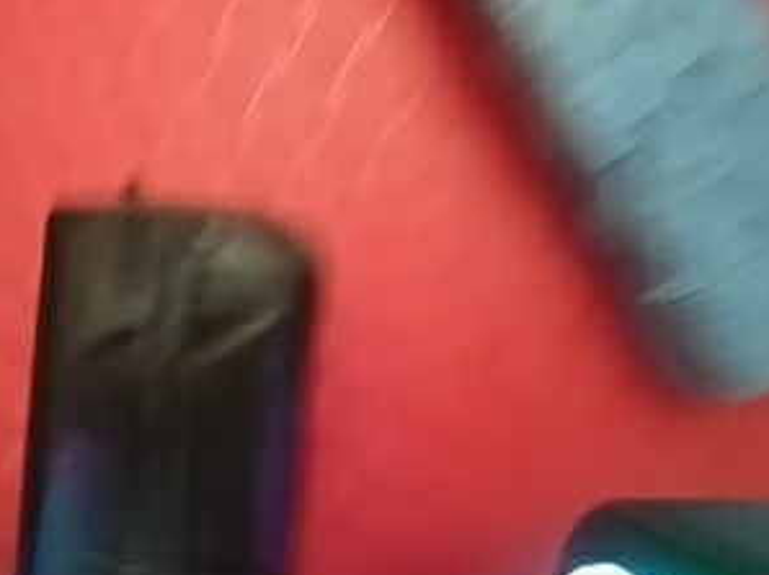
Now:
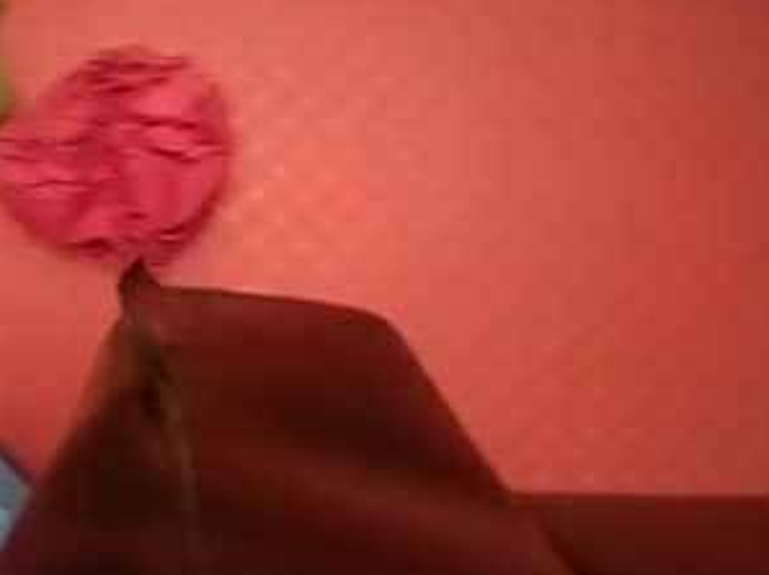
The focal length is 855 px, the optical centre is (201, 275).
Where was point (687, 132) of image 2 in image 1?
out of view
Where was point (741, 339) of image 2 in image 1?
out of view
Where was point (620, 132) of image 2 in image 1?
out of view
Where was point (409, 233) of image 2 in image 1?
out of view
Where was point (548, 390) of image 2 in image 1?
out of view
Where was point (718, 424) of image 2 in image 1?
out of view
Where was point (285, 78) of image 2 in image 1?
out of view
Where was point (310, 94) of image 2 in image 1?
out of view
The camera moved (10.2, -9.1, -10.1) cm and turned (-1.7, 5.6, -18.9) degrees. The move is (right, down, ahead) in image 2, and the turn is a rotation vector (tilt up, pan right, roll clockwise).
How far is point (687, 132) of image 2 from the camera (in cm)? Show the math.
Same point in image 1: out of view, so can't triangulate
Depth ~ 21.8 cm
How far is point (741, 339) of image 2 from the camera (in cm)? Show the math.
Same point in image 1: out of view, so can't triangulate
Depth ~ 22.1 cm
